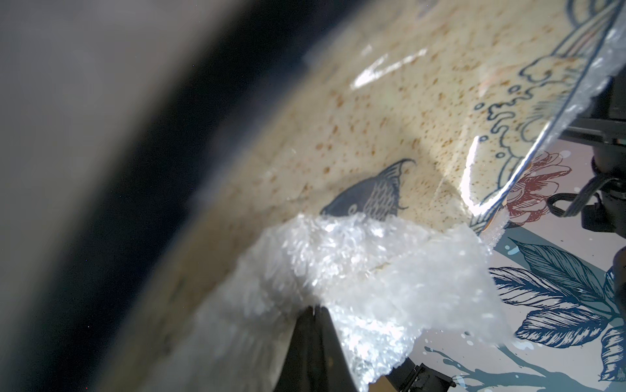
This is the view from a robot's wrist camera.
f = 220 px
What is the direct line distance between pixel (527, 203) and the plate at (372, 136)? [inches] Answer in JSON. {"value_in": 30.3}
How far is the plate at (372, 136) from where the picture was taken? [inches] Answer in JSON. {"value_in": 2.8}
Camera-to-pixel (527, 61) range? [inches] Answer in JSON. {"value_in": 3.0}
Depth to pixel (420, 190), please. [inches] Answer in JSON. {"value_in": 4.5}
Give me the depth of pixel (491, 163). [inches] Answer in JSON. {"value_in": 4.9}
